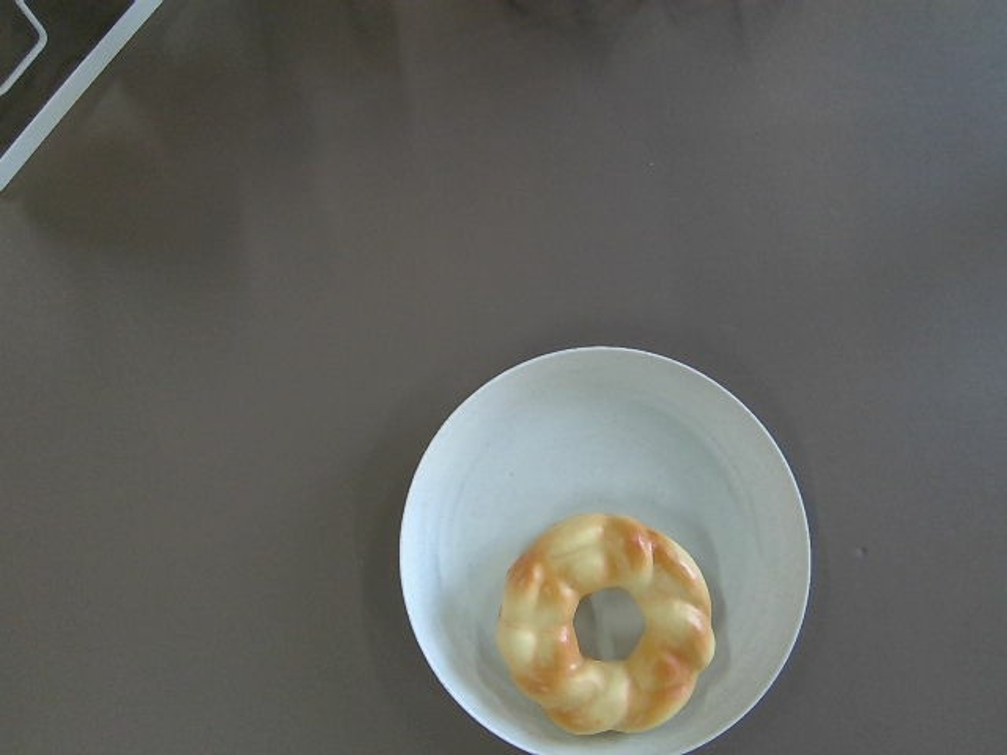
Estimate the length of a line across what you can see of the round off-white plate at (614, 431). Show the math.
True size ≈ 20.2 cm
Edges: (400, 551), (809, 551)
Size in the image = 809 − 400 = 409 px
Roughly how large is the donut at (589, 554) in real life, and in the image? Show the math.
True size ≈ 10.1 cm
Edges: (530, 548), (685, 703)
Size in the image = √((685 − 530)² + (703 − 548)²) = 219 px
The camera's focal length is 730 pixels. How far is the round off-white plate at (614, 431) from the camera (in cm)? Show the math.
Distance = focal length × true size / size in the image = 730 × 20.2 / 409 = 36.1 cm
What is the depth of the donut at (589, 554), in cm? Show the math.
Distance = focal length × true size / size in the image = 730 × 10.1 / 219 = 33.7 cm
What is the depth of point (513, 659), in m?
0.34
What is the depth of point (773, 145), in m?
0.42
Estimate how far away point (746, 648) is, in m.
0.36
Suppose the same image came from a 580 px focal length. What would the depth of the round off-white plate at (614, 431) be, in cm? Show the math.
Distance = focal length × true size / size in the image = 580 × 20.2 / 409 = 28.6 cm
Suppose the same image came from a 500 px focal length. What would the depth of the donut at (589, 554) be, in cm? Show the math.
Distance = focal length × true size / size in the image = 500 × 10.1 / 219 = 23.1 cm
